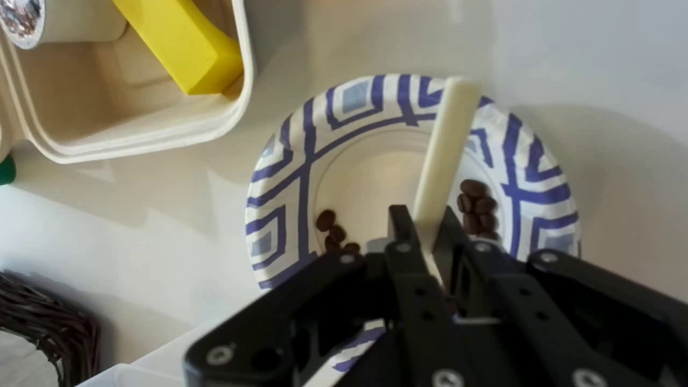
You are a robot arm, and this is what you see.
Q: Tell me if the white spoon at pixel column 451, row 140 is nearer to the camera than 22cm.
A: yes
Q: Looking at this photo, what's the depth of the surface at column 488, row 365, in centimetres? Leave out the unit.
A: 8.2
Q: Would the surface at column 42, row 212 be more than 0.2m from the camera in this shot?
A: yes
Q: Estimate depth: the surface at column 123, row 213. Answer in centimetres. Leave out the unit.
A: 27.0
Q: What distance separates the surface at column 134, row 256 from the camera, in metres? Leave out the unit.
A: 0.277
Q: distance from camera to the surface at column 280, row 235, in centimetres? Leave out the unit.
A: 20.0
